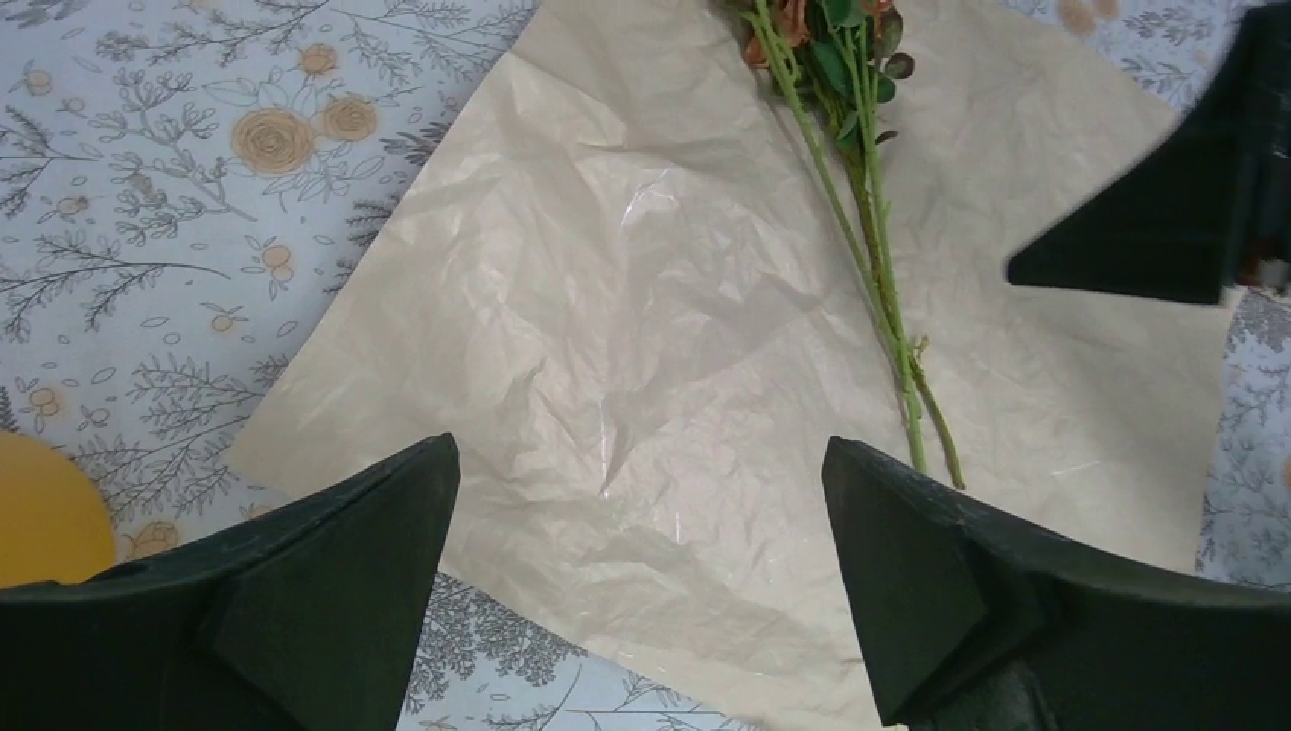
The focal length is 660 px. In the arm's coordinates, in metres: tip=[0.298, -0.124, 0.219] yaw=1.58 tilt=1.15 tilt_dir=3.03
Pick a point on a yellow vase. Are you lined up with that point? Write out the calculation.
Yellow vase: at (55, 526)
Spot straight below the gripper: (541, 507)
Error right in the image ≈ -0.190 m
Error up in the image ≈ -0.012 m
Image right, in the arm's axes = (cos(yaw), sin(yaw)) = (cos(1.58), sin(1.58)) = (-0.009, 1.000)
Image up, in the arm's axes = (-sin(yaw), cos(yaw)) = (-1.000, -0.009)
Move = error right × image right + error up × image up = -0.190 × (-0.009, 1.000) + (-0.012) × (-1.000, -0.009) = (0.014, -0.190) m
Target = tip + move = (0.298, -0.124) + (0.014, -0.190) = (0.312, -0.314) m
Length of the move = √(0.014² + (-0.190)²) = 0.191 m
Lined up (within 0.02 m)? 0.191 ≥ 0.02, so no
